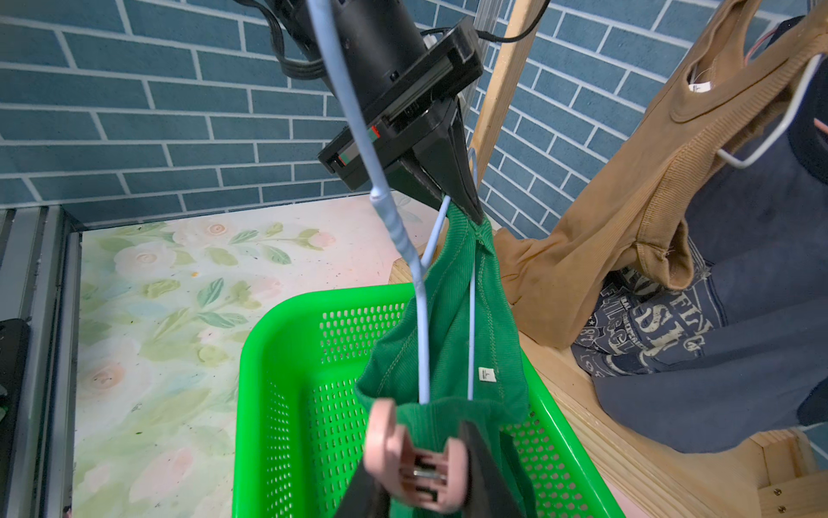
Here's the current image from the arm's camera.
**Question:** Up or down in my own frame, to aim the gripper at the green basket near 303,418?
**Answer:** Down.

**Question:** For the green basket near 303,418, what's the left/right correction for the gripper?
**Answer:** Left: 12 centimeters.

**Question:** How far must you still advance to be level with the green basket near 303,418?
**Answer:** 14 centimeters.

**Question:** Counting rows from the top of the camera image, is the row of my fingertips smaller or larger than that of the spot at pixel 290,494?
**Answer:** Smaller.

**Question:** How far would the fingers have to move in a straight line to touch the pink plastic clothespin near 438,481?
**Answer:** 2 centimeters.

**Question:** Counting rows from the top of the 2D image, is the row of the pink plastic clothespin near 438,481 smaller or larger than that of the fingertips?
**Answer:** Larger.

